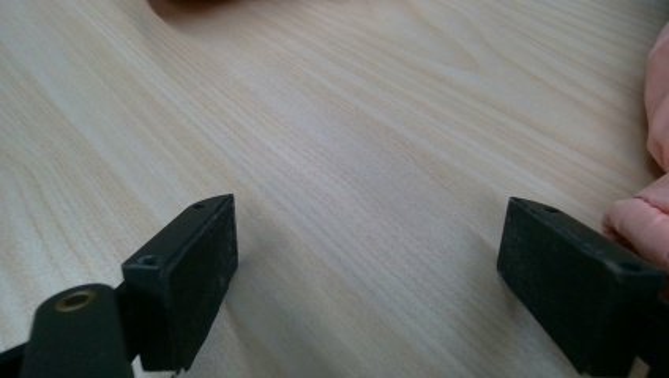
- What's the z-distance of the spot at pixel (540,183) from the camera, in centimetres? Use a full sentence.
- The distance from the camera to the spot at pixel (540,183) is 11.7 centimetres.
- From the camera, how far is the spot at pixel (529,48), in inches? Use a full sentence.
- The spot at pixel (529,48) is at a depth of 6.0 inches.
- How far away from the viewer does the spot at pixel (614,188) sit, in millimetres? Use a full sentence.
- The spot at pixel (614,188) sits 116 millimetres from the camera.
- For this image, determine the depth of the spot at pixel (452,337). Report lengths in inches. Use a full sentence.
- Seen from the camera, the spot at pixel (452,337) lies at a depth of 3.7 inches.
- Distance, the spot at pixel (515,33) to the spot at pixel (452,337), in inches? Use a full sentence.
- The Euclidean distance from the spot at pixel (515,33) to the spot at pixel (452,337) measures 5.4 inches.
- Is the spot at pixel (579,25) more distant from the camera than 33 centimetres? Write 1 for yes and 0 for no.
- 0
